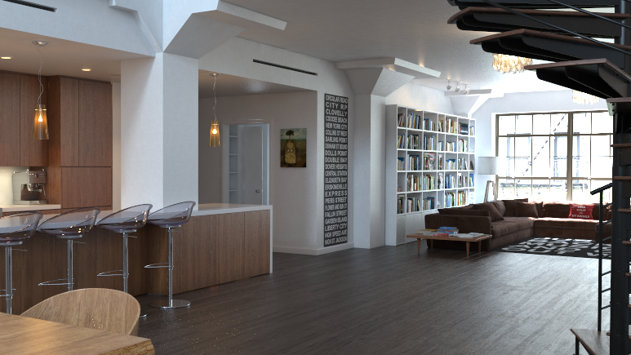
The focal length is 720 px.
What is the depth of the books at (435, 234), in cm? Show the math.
Edges: (422, 233), (448, 234)
Physical size ~ 41.6 cm
Size in pixels = sqrt((448 - 422)**2 + (234 - 233)**2) = 26 px
Distance from the camera = focal length * physical size / size in pixels = 720 * 41.6 / 26 = 1152.0 cm
